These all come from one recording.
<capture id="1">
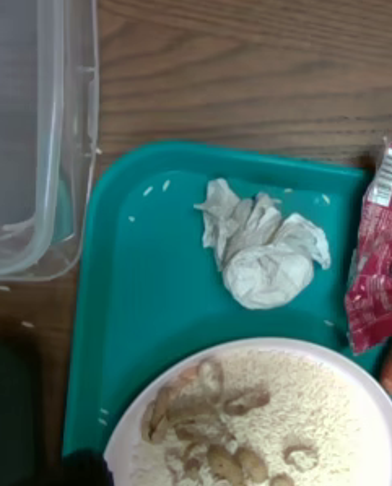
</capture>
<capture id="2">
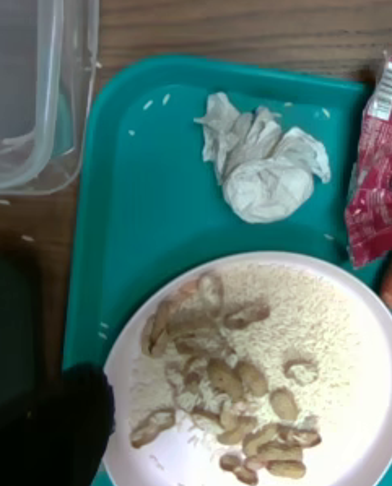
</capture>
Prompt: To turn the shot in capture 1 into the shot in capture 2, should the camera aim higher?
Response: no

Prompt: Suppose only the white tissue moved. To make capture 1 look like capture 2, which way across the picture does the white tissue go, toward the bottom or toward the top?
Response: toward the top

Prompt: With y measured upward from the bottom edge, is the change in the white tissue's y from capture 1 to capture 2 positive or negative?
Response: positive

